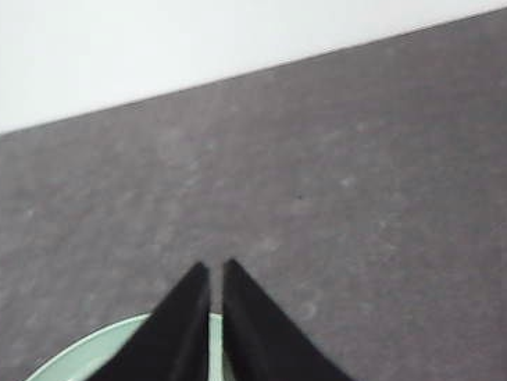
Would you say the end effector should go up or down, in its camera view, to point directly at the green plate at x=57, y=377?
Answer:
Down.
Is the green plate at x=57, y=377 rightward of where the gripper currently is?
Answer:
No.
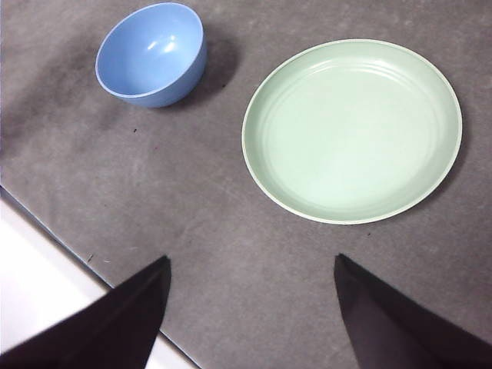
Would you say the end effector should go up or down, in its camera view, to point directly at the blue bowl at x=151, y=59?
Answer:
Up.
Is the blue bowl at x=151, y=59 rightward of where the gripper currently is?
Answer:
No.
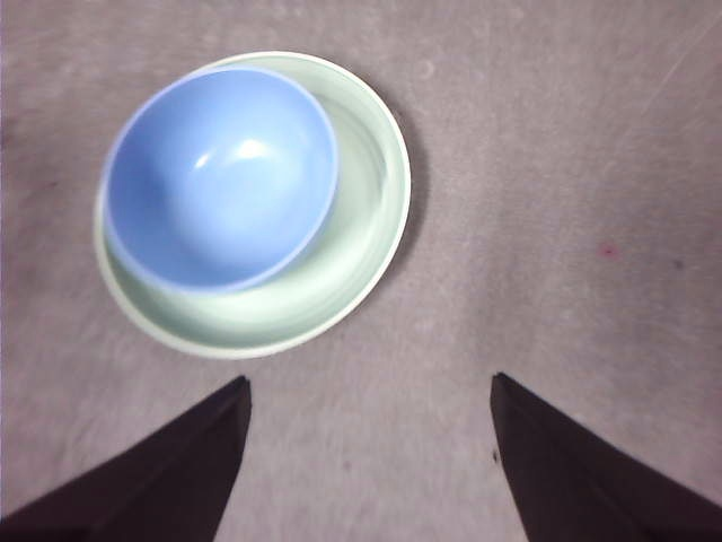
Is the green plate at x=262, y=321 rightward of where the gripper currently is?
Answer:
No.
